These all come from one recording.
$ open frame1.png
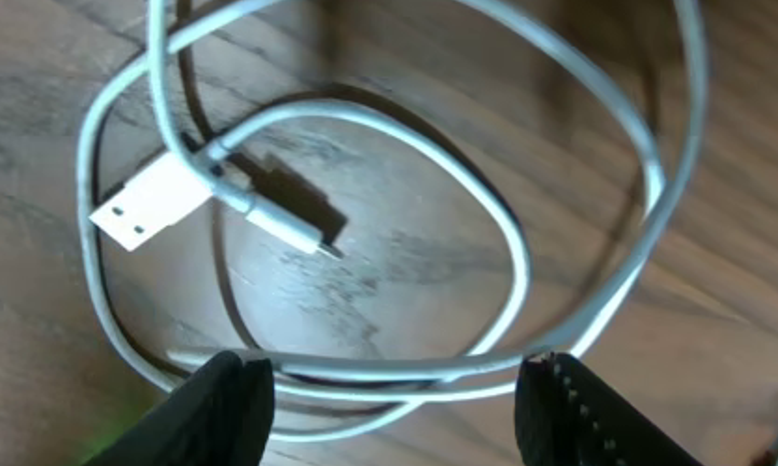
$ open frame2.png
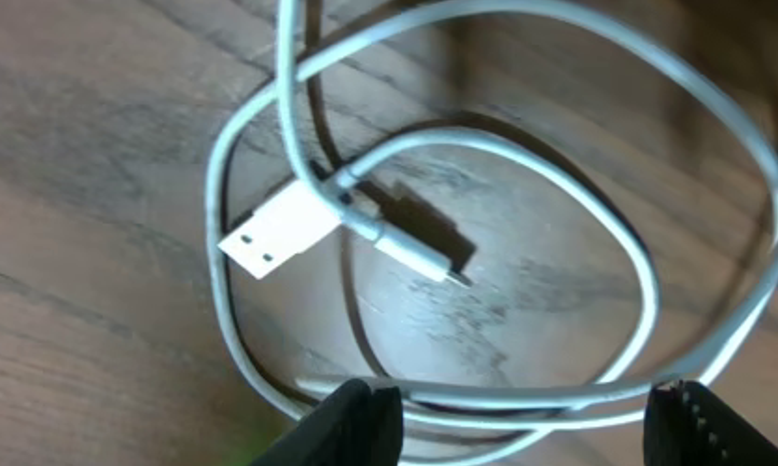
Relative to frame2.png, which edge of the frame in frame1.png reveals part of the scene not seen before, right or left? Right.
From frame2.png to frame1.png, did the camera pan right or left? Right.
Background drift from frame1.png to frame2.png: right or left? Right.
